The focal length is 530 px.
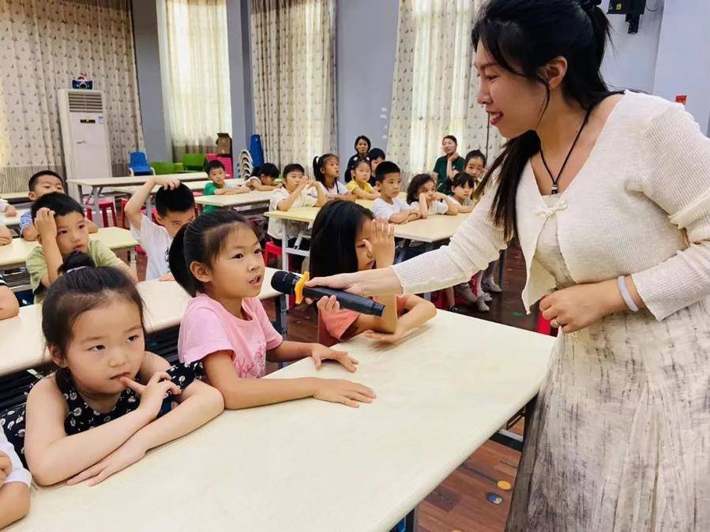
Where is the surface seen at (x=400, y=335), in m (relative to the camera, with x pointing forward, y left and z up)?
(1.39, -0.12, -0.18)

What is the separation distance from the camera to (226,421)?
3.26 feet

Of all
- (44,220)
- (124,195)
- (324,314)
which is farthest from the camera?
(124,195)

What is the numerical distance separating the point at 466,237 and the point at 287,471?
0.60 meters

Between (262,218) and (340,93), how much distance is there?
3020mm

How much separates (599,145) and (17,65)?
28.4ft

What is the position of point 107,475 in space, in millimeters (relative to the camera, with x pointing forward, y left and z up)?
(823, 382, -323)

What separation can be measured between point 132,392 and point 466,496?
48.6 inches

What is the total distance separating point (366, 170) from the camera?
484cm

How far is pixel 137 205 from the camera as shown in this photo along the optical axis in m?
2.67

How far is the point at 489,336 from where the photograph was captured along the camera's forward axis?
55.5 inches

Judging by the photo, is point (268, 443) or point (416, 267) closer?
point (268, 443)

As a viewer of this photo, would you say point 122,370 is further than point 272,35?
No

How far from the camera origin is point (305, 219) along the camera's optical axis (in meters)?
3.56

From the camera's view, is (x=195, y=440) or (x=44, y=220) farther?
(x=44, y=220)

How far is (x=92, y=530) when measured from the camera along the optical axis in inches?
28.1

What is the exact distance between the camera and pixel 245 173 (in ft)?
25.6

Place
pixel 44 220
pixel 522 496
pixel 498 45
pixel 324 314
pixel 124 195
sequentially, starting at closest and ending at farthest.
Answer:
pixel 498 45
pixel 522 496
pixel 324 314
pixel 44 220
pixel 124 195

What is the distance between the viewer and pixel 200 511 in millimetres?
749

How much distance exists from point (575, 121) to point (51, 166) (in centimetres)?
850

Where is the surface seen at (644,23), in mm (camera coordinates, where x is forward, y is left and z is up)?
(4845, -2628, 2207)

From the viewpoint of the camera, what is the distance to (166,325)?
5.48 ft

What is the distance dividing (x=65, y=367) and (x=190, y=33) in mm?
9053
